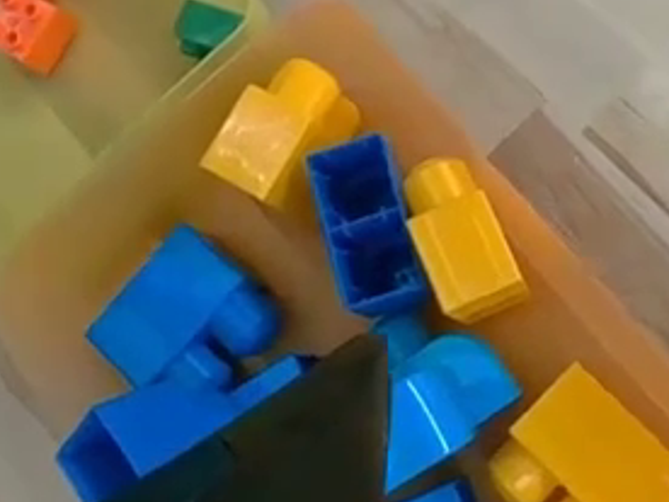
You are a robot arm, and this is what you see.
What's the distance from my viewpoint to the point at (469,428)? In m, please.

0.295 meters.

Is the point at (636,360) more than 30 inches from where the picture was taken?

No.

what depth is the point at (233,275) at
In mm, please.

347 millimeters.

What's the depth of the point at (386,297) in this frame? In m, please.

0.295 meters.

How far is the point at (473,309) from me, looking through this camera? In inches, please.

11.6 inches.

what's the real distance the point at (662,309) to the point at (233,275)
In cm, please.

18.4 centimeters.

